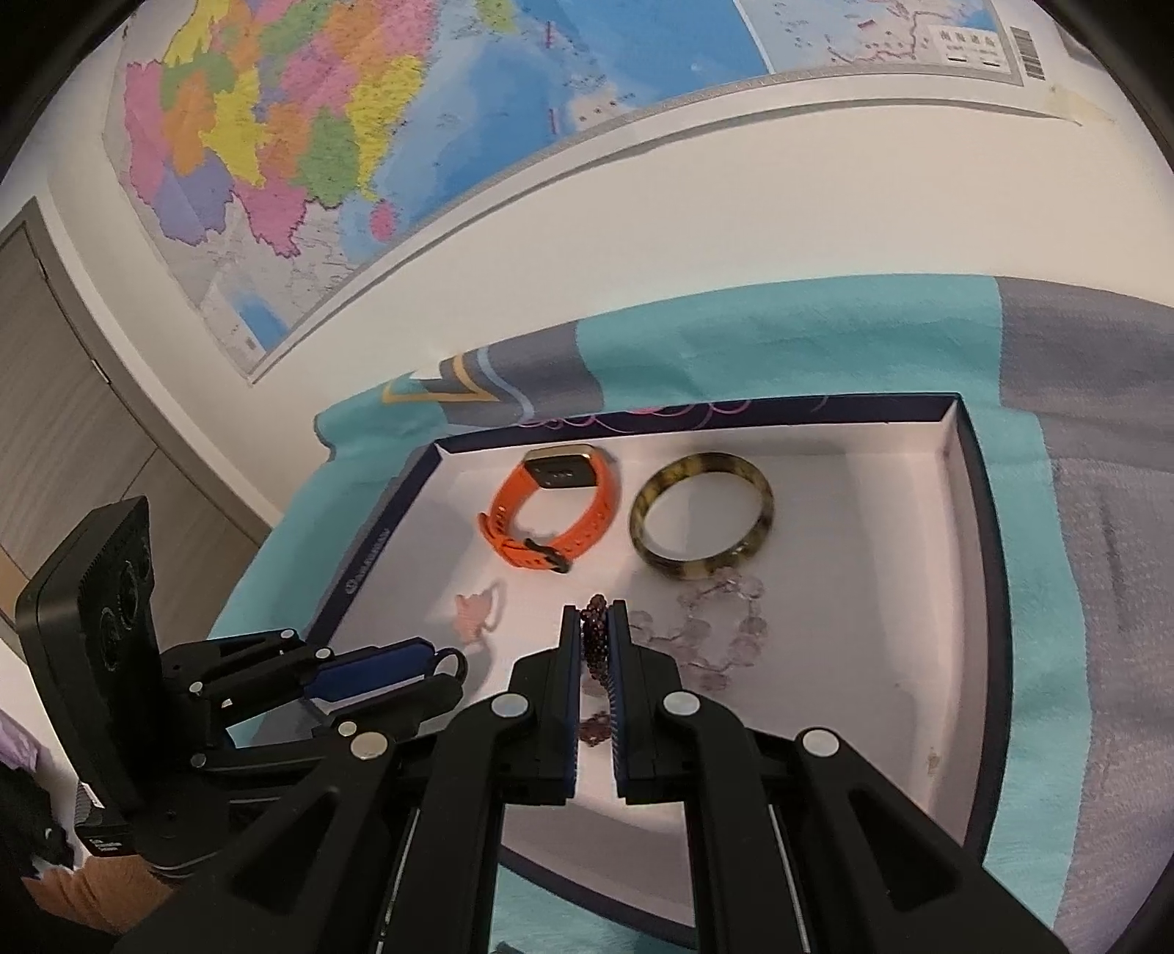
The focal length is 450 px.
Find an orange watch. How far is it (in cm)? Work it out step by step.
Location: (569, 465)
Opposite edges: (509, 563), (599, 451)
Span in pixels = sqrt((599 - 509)**2 + (563 - 451)**2) = 144 px
Real span ~ 6.6 cm
Depth = focal length * real span / span in pixels = 450 * 6.6 / 144 = 20.6 cm
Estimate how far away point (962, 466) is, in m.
0.123
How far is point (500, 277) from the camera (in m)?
0.277
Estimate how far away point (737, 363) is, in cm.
23.5
